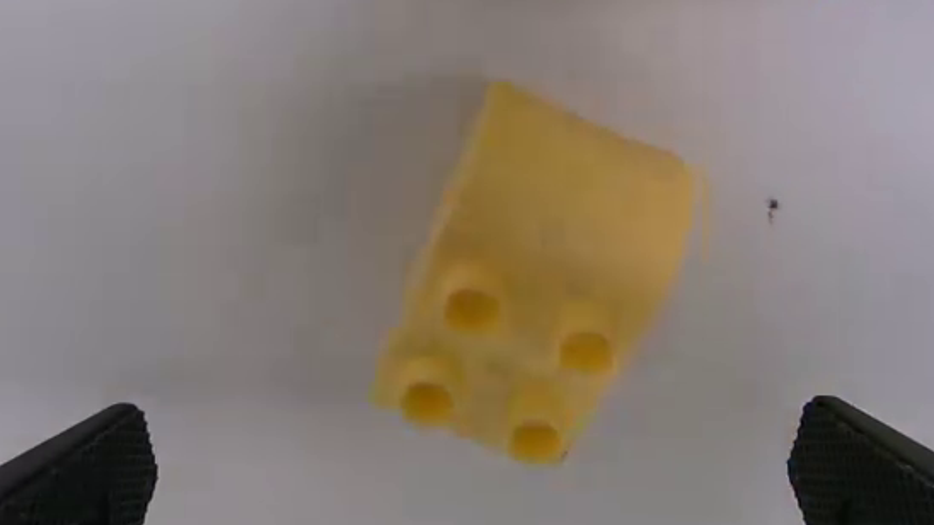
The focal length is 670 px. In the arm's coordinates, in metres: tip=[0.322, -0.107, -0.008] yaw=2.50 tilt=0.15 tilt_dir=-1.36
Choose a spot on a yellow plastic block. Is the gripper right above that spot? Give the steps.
Yellow plastic block: pixel (546, 271)
Where the gripper would land: (476, 427)
Gap right in the picture ≈ 0.009 m
Gap up in the picture ≈ 0.024 m
Picture right, in the arm's axes = (cos(yaw), sin(yaw)) = (cos(2.50), sin(2.50)) = (-0.801, 0.598)
Picture up, in the arm's axes = (-sin(yaw), cos(yaw)) = (-0.598, -0.801)
Move = gap right × picture right + gap up × picture up = 0.009 × (-0.801, 0.598) + 0.024 × (-0.598, -0.801) = (-0.022, -0.014) m
New position = tip + move = (0.322, -0.107) + (-0.022, -0.014) = (0.300, -0.121) m
Length of the move = √((-0.022)² + (-0.014)²) = 0.026 m
Lined up (within 0.02 m)? 0.026 ≥ 0.02, so no
